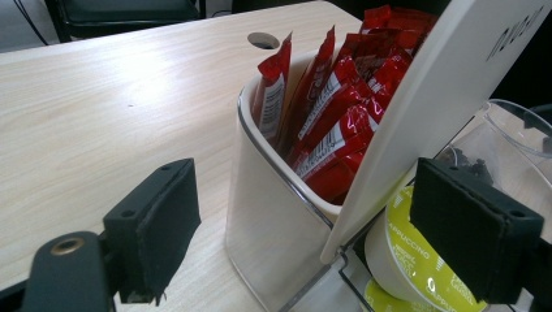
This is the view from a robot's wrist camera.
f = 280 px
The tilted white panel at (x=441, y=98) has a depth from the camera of 6.7 cm.
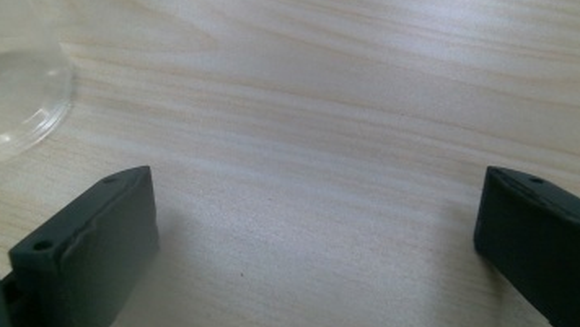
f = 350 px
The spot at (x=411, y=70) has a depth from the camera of 13.2 cm.
